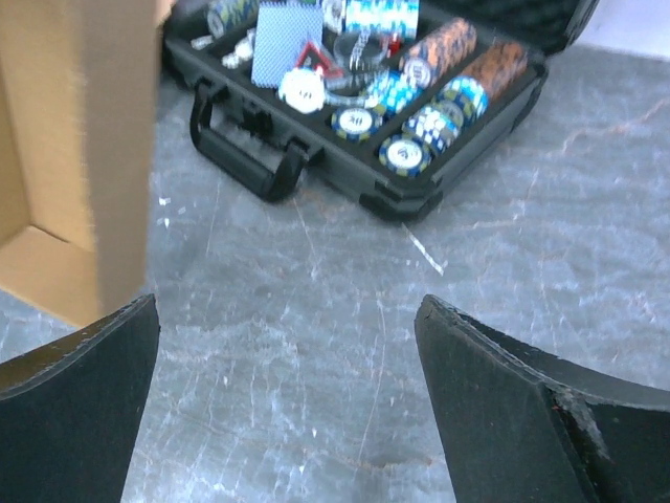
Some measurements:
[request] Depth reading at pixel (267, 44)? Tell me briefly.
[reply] Looks like 0.426 m.
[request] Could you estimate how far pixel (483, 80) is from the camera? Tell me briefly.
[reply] 0.389 m, roughly.
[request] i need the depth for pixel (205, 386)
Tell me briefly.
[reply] Looks like 0.319 m.
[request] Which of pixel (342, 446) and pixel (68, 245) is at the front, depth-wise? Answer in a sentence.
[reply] It's pixel (68, 245).
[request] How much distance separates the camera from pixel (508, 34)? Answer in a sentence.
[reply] It's roughly 0.431 m from the lens.
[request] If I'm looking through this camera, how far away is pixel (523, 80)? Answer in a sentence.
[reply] That's 0.410 m.
